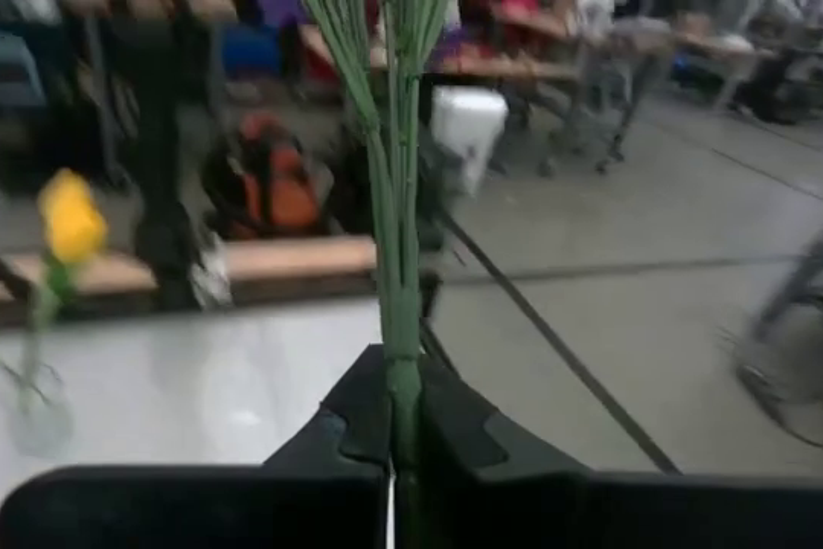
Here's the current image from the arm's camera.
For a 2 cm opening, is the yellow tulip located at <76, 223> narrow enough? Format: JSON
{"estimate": false}
